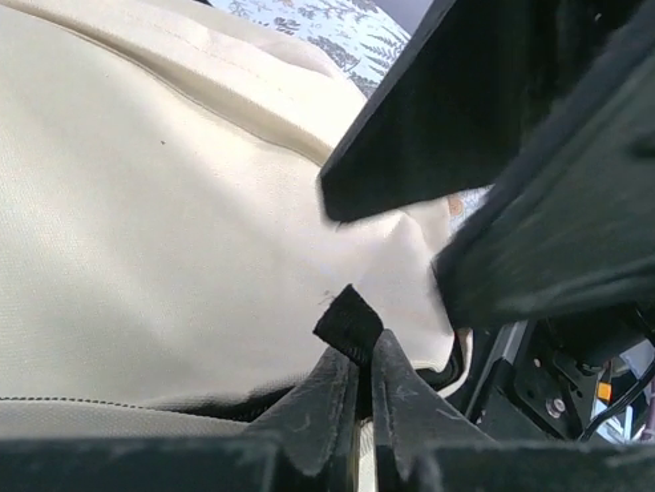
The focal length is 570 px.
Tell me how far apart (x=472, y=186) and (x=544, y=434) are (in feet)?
1.01

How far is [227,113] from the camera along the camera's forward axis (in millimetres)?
269

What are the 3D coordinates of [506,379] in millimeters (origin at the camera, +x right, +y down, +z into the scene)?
(128, 95, 393)

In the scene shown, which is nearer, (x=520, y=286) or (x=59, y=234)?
(x=520, y=286)

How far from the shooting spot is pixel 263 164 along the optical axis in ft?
0.86

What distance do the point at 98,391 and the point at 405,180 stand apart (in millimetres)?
110

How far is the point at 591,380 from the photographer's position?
430mm

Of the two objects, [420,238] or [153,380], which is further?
[420,238]

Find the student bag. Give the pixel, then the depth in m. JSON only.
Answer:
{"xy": [48, 182], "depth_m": 0.196}

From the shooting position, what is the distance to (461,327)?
7.8 cm

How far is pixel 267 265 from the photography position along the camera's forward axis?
223mm

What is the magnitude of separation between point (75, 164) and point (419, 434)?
17.2cm

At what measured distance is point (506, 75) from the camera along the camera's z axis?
13.0cm

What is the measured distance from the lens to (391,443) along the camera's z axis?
7.2cm

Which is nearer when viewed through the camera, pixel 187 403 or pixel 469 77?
pixel 469 77

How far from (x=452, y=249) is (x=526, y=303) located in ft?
0.04

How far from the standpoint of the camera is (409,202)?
0.435 ft

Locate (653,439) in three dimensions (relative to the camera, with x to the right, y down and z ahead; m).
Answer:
(0.263, 0.156, 0.433)
